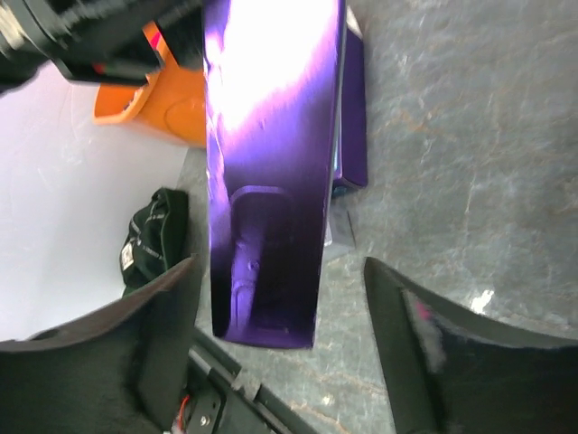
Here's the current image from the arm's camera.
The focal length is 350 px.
**Question:** Is the robot's tool lined up with the purple carton at [274, 53], allowing 5 cm of error?
**Answer:** No.

**Question:** How far in front of the tool tip does the purple carton at [274, 53] sit along the gripper's axis, ignoring sideways offset? No need to be exact.
**Answer:** Roughly 2 cm.

